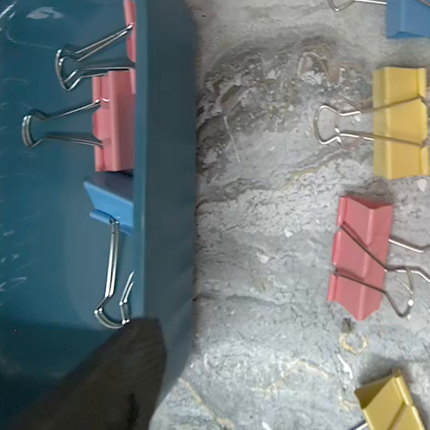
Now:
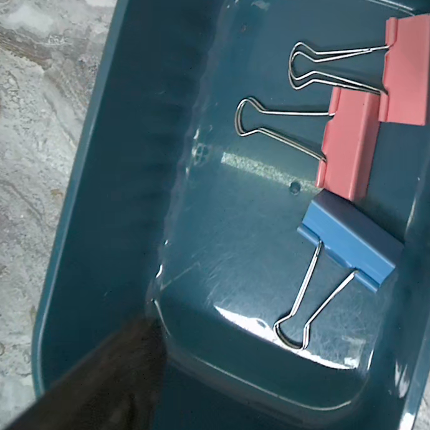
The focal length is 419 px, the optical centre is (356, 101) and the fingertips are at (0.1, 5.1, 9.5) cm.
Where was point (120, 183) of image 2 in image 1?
out of view
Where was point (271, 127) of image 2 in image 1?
[55, 131]
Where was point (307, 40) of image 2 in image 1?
[67, 44]
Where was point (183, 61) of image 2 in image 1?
out of view
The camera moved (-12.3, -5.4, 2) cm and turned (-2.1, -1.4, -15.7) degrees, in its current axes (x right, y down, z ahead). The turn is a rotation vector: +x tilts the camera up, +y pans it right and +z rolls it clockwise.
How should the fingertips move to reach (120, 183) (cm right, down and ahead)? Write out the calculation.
Same point in image 1: out of view, so can't triangulate
Depth ≈ 20.2 cm
Right of the camera ≈ -11.4 cm
Down from the camera ≈ 3.7 cm
Offset = (right, down, depth) - fingertips = (-11.4, 3.7, 20.2) - (0.1, 5.1, 9.5) = (-11.5, -1.4, 10.7) cm
Is that point where the fingertips would close? no
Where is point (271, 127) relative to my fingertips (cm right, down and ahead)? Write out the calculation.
Same point in image 1: (55, 131)
Lens distortion: small
Corrected for the turn = (55, 131) rotated by (2.1, 1.4, 15.7) degrees = (75, 36)
Shift in x = 75 - 271 = -196 px
Pixels from centre = 75 - 356 = -281 px
Depth = (focal length * move right - pixels from centre * move ahead) / shift = (419 * (-12.3) - (-281) * 2) / (-196) = (-5153.7 - (-562)) / (-196) = -4591.7 / (-196) = 23.4 cm
Right of the camera = (x - centre x) * depth / focal length = (271 - 356) * 23.4 / 419 = -4.7 cm
Down from the camera = (y - centre y) * depth / focal length = (127 - 101) * 23.4 / 419 = 1.5 cm
Offset = (right, down, depth) - fingertips = (-4.7, 1.5, 23.4) - (0.1, 5.1, 9.5) = (-4.8, -3.6, 13.9) cm
Is that point where the fingertips would close? no
